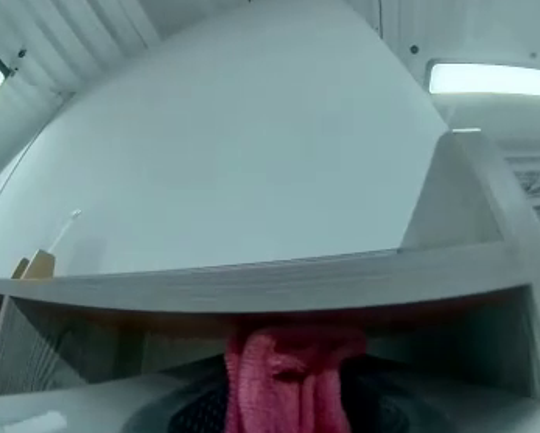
Query: How far apart are the spot at column 355, row 204 and the spot at column 241, row 179 in real space, point to point?
Result: About 5.4 inches
Query: What distance separates the spot at column 114, row 299 from the spot at column 91, row 332?
Result: About 5.2 inches
Query: What depth would a depth sensor at the camera report for the spot at column 240, row 201?
Result: About 10.5 inches
Query: What's the range from the camera to the spot at column 114, row 299?
Result: About 3.1 inches
Query: Estimate how far from the lens the spot at column 91, row 332 is.
Result: About 6.1 inches
Query: distance from camera to the spot at column 198, row 36?
Result: About 34.7 inches
Query: Find the depth of the spot at column 241, row 179.
Result: About 11.2 inches
